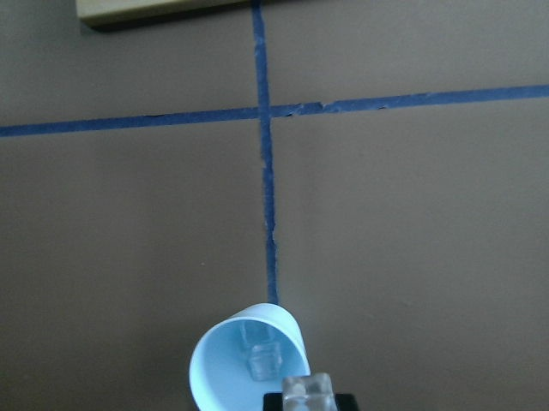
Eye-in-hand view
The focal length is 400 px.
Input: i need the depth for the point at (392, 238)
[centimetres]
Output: 32.3 centimetres
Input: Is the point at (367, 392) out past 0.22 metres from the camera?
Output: yes
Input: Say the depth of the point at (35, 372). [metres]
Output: 0.356 metres
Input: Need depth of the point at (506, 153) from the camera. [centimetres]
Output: 31.3 centimetres
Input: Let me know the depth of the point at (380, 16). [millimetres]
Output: 326 millimetres
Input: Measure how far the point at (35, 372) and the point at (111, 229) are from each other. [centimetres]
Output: 14.9 centimetres
